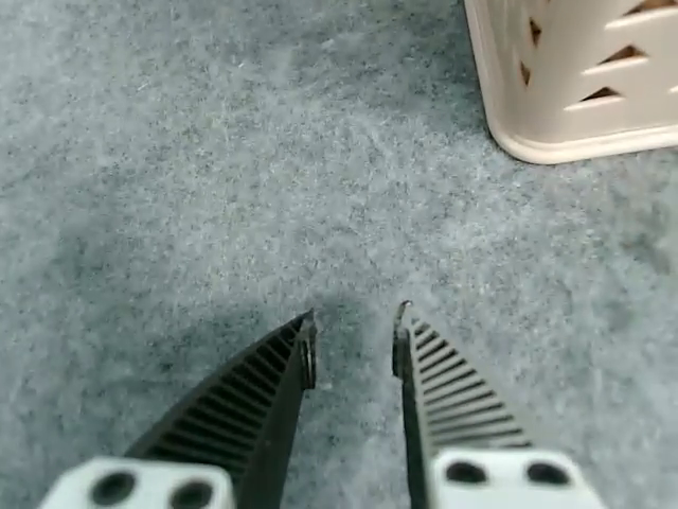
* **measured depth of the point at 473,172:** 0.156 metres
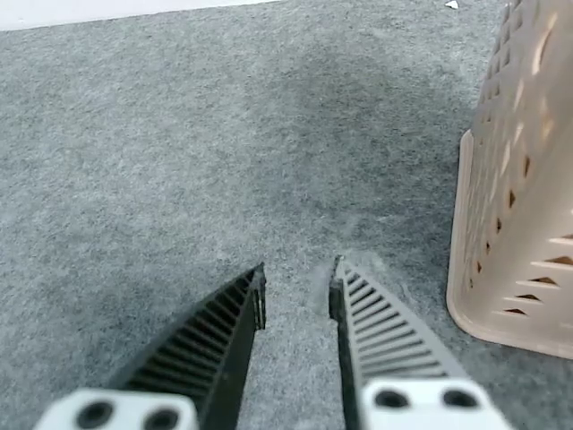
* **measured depth of the point at 542,376:** 0.180 metres
